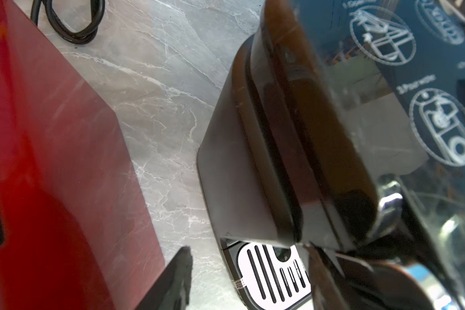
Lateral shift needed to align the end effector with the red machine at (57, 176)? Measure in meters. 0.097 m to the left, approximately.
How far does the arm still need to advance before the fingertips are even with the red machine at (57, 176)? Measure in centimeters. Roughly 2.9 cm ahead of the tips.
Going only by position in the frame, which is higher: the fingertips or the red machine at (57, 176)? In the frame, the red machine at (57, 176) appears higher than the fingertips.
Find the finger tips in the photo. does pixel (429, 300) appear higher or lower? In the photo, pixel (429, 300) appears lower than the finger tips.
